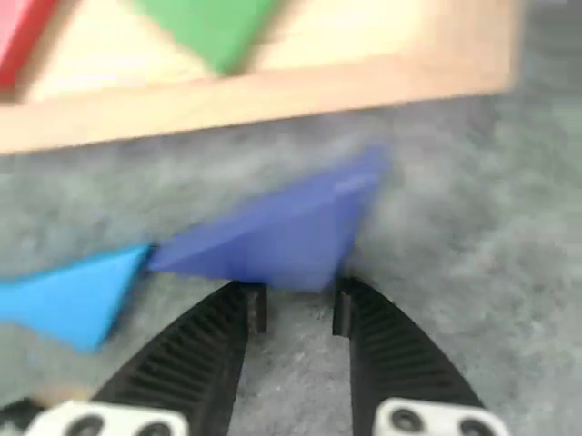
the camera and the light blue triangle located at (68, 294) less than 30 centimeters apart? yes
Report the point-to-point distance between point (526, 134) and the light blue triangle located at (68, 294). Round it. Approximately 14 centimeters.
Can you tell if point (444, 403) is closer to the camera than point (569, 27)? yes
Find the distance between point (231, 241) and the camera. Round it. Looks like 12 centimeters.
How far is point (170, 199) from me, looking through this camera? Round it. 12 centimeters from the camera.
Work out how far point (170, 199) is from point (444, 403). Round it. roughly 9 centimeters
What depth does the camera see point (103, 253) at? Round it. Around 12 centimeters.
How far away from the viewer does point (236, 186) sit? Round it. About 12 centimeters from the camera.
